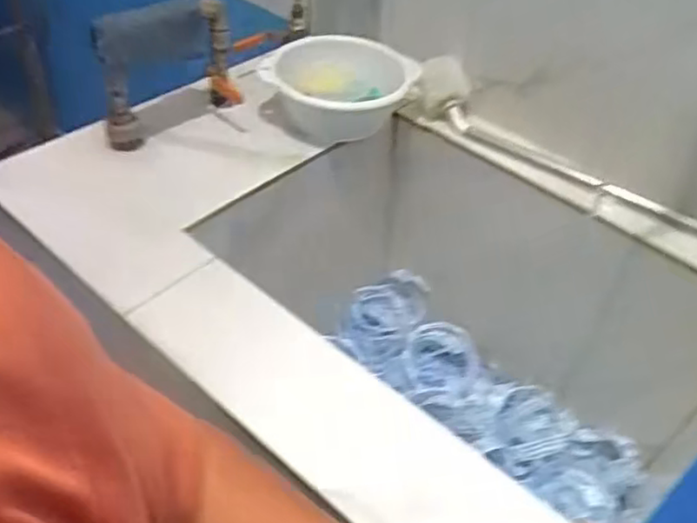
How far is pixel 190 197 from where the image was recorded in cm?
86.8

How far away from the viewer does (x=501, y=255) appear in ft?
3.661

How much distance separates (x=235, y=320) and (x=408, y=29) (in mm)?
649

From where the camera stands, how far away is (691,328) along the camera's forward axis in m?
0.958

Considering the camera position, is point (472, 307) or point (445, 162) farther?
point (472, 307)

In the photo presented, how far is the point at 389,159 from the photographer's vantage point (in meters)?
1.106

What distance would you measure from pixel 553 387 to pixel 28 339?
1021 mm

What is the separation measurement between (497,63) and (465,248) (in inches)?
11.99

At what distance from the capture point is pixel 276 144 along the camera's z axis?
3.224ft

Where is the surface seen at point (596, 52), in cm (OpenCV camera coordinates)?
(34.4, -29.0, 93.2)

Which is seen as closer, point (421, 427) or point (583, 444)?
point (421, 427)

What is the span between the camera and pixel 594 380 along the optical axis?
3.557ft

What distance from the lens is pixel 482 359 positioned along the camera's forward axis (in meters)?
1.182

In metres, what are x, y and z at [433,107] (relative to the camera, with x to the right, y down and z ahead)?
(0.132, -0.240, 1.046)

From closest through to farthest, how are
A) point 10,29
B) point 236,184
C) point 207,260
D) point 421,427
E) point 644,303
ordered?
point 421,427, point 207,260, point 236,184, point 644,303, point 10,29

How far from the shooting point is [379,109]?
0.932m

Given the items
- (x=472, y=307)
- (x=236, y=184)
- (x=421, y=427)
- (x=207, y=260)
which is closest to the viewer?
(x=421, y=427)

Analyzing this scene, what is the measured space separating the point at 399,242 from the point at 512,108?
30.4 centimetres

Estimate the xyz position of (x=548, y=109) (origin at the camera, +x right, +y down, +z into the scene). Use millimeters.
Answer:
(310, -235, 1039)

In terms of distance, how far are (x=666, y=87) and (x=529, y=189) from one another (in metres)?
0.232

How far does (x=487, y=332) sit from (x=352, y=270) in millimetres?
266

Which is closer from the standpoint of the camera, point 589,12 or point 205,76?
point 589,12

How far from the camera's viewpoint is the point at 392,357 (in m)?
1.172
